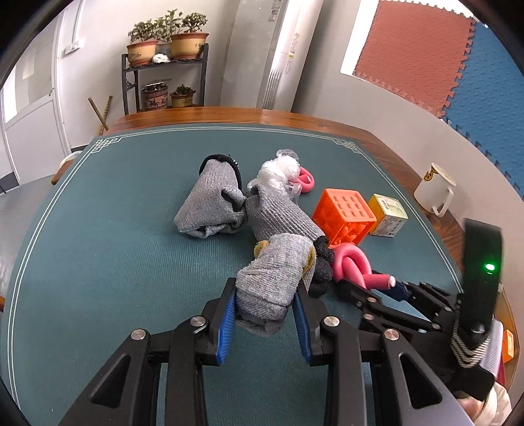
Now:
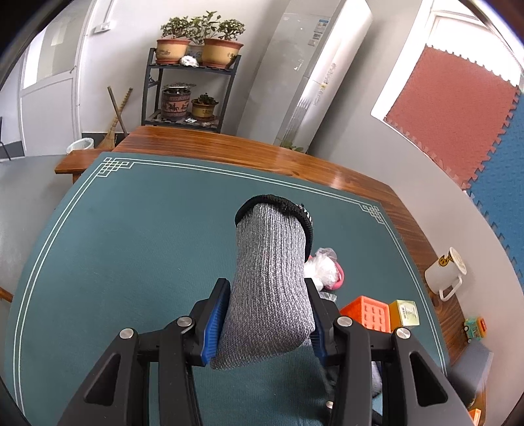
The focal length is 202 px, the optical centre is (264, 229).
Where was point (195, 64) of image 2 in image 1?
[166, 60]
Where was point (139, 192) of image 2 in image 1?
[129, 153]
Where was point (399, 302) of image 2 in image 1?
[377, 196]
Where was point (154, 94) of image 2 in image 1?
[133, 95]
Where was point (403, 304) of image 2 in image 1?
[382, 198]
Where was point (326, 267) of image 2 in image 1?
[287, 161]
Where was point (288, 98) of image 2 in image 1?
[260, 73]
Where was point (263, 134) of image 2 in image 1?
hidden
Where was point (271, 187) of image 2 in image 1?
[245, 133]
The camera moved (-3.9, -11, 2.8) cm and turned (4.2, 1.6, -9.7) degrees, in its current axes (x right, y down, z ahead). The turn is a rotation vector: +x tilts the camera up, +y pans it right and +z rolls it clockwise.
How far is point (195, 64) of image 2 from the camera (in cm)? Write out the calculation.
In image 1: (166, 60)
Lens distortion: too large to triangulate
Depth by eye ~ 86.2 cm
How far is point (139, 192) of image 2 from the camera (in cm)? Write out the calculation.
In image 1: (129, 153)
Lens distortion: too large to triangulate
Depth by eye ~ 29.1 cm
